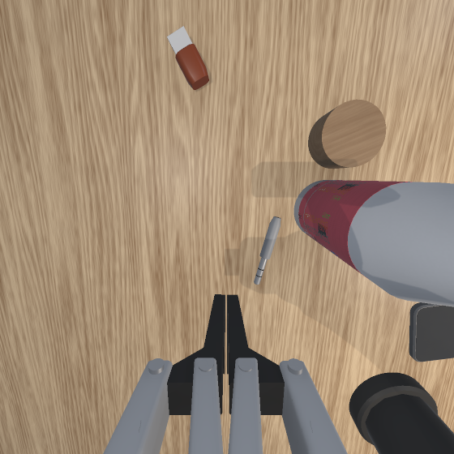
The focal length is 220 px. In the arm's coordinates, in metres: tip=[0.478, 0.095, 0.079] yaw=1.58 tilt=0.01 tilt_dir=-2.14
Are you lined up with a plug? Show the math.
Plug: at (267, 246)
Where the gripper would land: (227, 242)
Gap right in the image: about 0.040 m
Gap up in the image: about 0.000 m
Image right, in the arm's axes = (cos(yaw), sin(yaw)) = (cos(1.58), sin(1.58)) = (-0.009, 1.000)
Image up, in the arm's axes = (-sin(yaw), cos(yaw)) = (-1.000, -0.009)
Move = gap right * image right + gap up * image up = 0.040 * (-0.009, 1.000) + 0.000 * (-1.000, -0.009) = (0.000, 0.040) m
Target = tip + move = (0.478, 0.095) + (0.000, 0.040) = (0.478, 0.135) m
Length of the move = sqrt(0.000^2 + 0.040^2) = 0.040 m
Lined up (within 0.02 m)? 0.040 >= 0.02, so no
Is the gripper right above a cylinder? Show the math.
Cylinder: at (348, 135)
Where the gripper would land: (227, 242)
Gap right in the image: about 0.095 m
Gap up in the image: about 0.097 m
Image right, in the arm's axes = (cos(yaw), sin(yaw)) = (cos(1.58), sin(1.58)) = (-0.009, 1.000)
Image up, in the arm's axes = (-sin(yaw), cos(yaw)) = (-1.000, -0.009)
Move = gap right * image right + gap up * image up = 0.095 * (-0.009, 1.000) + 0.097 * (-1.000, -0.009) = (-0.098, 0.094) m
Target = tip + move = (0.478, 0.095) + (-0.098, 0.094) = (0.380, 0.189) m
Length of the move = sqrt((-0.098)^2 + 0.094^2) = 0.136 m
Lined up (within 0.02 m)? 0.136 >= 0.02, so no
